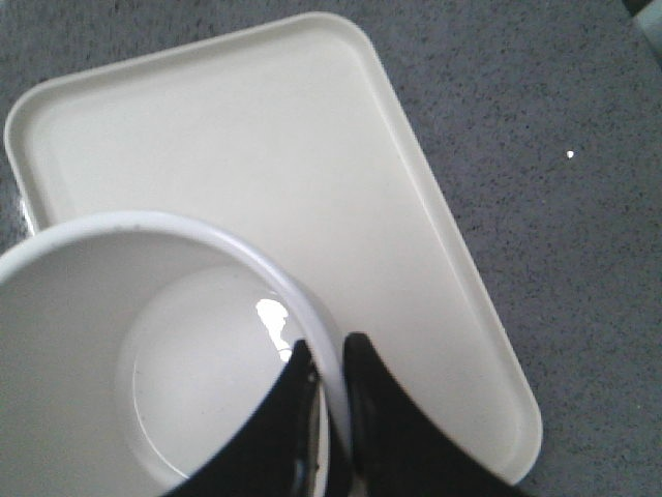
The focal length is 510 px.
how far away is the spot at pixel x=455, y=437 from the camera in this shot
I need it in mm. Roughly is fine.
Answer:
Approx. 292 mm
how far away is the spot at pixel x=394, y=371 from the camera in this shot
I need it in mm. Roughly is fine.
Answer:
Approx. 294 mm
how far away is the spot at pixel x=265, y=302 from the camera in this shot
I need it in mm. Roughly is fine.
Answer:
Approx. 170 mm
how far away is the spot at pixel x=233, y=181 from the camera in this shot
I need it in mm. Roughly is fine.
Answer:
Approx. 302 mm
